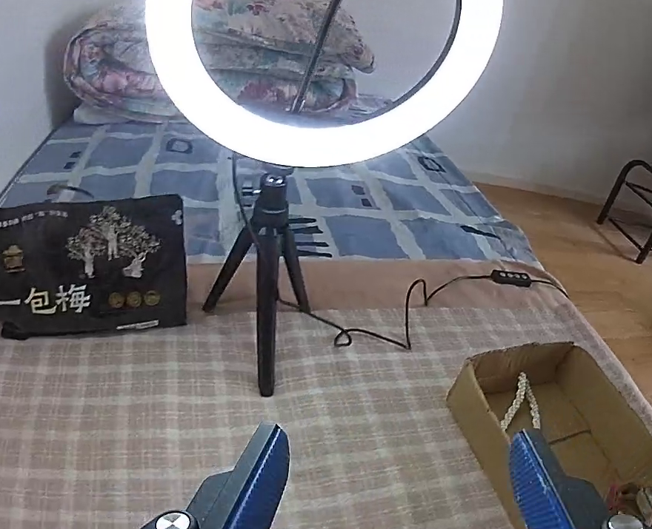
### Tell me which of the point at x=127, y=306 and the point at x=195, y=58 is more distant from the lens.
the point at x=127, y=306

### How much depth separates the point at x=167, y=52 from the point at x=72, y=23? Round it.
0.65 m

### Kindly provide the distance between the point at x=167, y=52 and the point at x=264, y=221. Round it.
0.18 m

### I want to know how far the point at x=338, y=74 is from the camera. Round it.
1.06 m

### 0.3 m: is the point at x=264, y=221 farther than that from the camera? Yes or no?
yes

### Would you say the point at x=591, y=255 lies more than 0.85 m from where the camera is? Yes or no?
yes

### What distance separates the point at x=338, y=74 from the point at x=591, y=255? Round it.
1.19 m

